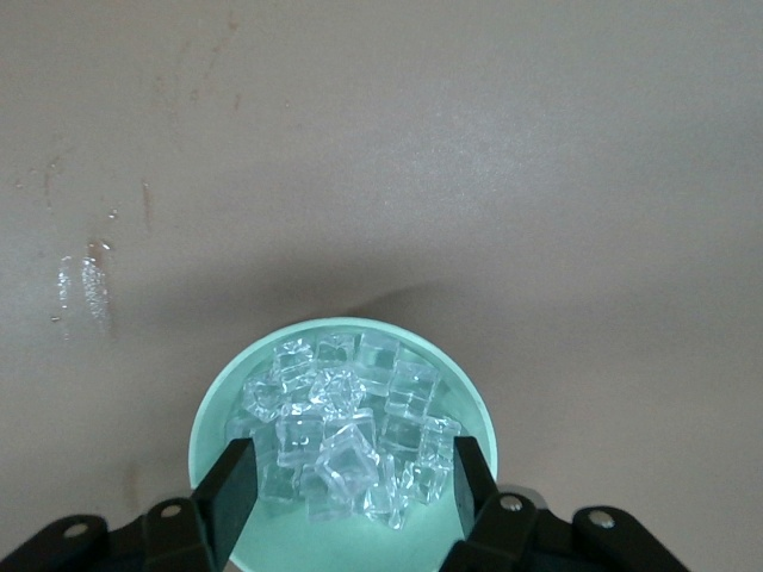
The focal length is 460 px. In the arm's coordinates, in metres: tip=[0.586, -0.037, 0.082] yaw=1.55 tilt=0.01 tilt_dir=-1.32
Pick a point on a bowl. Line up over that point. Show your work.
Bowl: pixel (471, 404)
Where the gripper would land: (361, 396)
Offset right in the image ≈ 0.050 m
Offset up in the image ≈ 0.001 m
Image right, in the arm's axes = (cos(yaw), sin(yaw)) = (cos(1.55), sin(1.55)) = (0.021, 1.000)
Image up, in the arm's axes = (-sin(yaw), cos(yaw)) = (-1.000, 0.021)
Move = offset right * image right + offset up * image up = 0.050 * (0.021, 1.000) + 0.001 * (-1.000, 0.021) = (0.000, 0.050) m
New position = tip + move = (0.586, -0.037) + (0.000, 0.050) = (0.586, 0.013) m
Distance to move = sqrt(0.000^2 + 0.050^2) = 0.050 m
Lined up already (within 0.02 m)? 0.050 >= 0.02, so no
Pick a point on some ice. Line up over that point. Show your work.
Ice: pixel (346, 434)
Where the gripper would land: (361, 396)
Offset right in the image ≈ -0.009 m
Offset up in the image ≈ -0.021 m
Image right, in the arm's axes = (cos(yaw), sin(yaw)) = (cos(1.55), sin(1.55)) = (0.021, 1.000)
Image up, in the arm's axes = (-sin(yaw), cos(yaw)) = (-1.000, 0.021)
Move = offset right * image right + offset up * image up = -0.009 * (0.021, 1.000) + (-0.021) * (-1.000, 0.021) = (0.021, -0.009) m
New position = tip + move = (0.586, -0.037) + (0.021, -0.009) = (0.607, -0.046) m
Distance to move = sqrt(0.021^2 + (-0.009)^2) = 0.023 m
Lined up already (within 0.02 m)? 0.023 >= 0.02, so no
